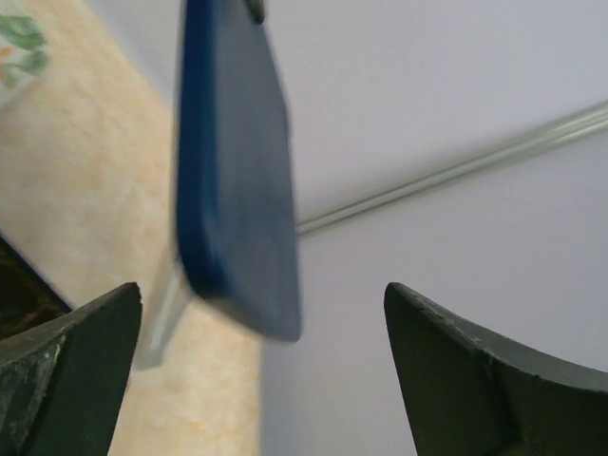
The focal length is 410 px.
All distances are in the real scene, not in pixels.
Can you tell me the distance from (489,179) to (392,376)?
409mm

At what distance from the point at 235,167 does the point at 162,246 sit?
41.7 centimetres

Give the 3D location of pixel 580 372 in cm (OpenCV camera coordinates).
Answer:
(4.9, 2.6, 7.5)

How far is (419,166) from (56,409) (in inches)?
31.21

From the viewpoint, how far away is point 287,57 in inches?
25.16

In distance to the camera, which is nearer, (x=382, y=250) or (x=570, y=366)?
(x=570, y=366)

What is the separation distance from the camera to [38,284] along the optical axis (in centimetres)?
27.4

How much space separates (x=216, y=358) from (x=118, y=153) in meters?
0.299

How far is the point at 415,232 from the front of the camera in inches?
30.41

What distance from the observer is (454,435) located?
0.310 feet

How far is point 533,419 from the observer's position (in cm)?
6.8

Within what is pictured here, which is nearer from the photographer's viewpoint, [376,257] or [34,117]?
[34,117]

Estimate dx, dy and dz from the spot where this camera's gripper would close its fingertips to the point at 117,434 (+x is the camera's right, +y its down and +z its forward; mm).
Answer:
(-155, 167, 211)

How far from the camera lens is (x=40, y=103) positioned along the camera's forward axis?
404 millimetres

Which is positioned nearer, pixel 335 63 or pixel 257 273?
pixel 257 273

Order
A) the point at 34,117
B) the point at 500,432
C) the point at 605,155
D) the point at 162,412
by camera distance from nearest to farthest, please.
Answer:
the point at 500,432 < the point at 34,117 < the point at 162,412 < the point at 605,155

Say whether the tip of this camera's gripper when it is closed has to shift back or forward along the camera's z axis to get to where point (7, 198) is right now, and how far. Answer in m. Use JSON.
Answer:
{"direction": "forward", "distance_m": 0.184}

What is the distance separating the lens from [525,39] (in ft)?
2.135

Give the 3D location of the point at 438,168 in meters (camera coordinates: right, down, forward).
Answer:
(0.258, -0.115, 0.817)

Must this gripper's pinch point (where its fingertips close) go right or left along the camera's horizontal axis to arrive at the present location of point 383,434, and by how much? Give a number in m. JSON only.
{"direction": "right", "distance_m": 0.124}

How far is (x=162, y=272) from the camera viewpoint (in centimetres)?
50.3

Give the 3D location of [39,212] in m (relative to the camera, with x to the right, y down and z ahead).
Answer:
(-0.244, -0.014, 0.359)

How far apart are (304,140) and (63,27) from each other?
0.408 m

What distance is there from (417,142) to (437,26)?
8.09 inches

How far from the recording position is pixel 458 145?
784mm

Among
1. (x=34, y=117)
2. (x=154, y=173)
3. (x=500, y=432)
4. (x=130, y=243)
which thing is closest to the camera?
(x=500, y=432)

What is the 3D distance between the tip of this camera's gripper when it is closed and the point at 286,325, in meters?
0.056
